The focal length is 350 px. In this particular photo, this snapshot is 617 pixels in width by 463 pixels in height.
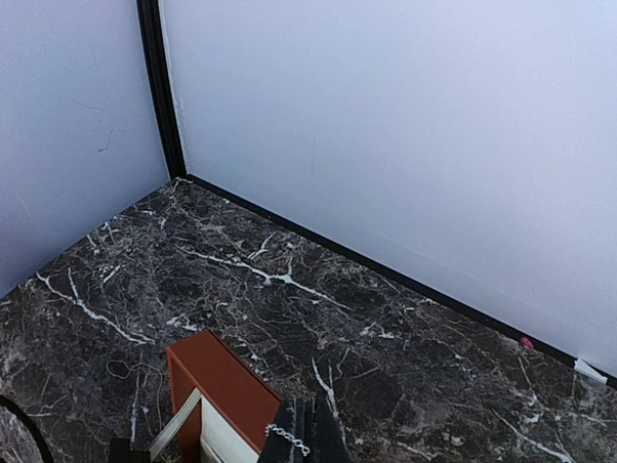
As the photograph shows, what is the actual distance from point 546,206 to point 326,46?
1.054 ft

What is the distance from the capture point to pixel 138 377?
0.363 metres

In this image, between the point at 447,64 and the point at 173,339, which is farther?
the point at 173,339

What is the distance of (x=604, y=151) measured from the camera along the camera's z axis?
0.855ft

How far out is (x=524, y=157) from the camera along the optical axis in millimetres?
323

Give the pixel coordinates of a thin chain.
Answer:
(287, 435)

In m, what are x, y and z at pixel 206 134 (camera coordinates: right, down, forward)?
(-0.192, -0.183, 0.628)

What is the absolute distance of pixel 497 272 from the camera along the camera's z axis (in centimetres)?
41.6

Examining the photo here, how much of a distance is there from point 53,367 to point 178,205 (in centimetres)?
36.1

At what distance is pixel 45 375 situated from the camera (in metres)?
0.344

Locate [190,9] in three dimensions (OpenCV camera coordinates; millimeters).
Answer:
(-193, -366, 478)

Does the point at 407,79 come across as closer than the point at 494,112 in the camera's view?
No

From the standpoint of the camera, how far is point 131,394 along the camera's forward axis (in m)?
0.345

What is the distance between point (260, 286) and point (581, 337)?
46.4cm

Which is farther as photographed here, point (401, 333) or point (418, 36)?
point (401, 333)

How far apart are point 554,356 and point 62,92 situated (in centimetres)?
87.6

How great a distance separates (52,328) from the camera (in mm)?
401

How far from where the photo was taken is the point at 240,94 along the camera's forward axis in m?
0.522

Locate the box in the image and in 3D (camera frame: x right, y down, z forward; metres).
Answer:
(224,382), at (-0.041, 0.074, 0.158)
